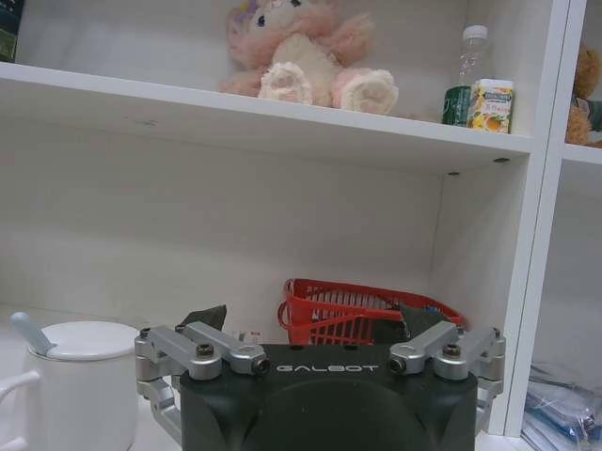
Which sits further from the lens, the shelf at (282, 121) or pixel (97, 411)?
shelf at (282, 121)
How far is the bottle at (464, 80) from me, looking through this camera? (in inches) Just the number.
20.0
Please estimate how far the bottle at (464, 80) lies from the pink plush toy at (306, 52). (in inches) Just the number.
8.9
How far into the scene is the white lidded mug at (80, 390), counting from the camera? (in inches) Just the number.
10.8
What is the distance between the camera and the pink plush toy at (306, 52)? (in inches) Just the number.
21.1
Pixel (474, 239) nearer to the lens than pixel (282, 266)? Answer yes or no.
yes
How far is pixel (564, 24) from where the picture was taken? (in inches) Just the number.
16.2
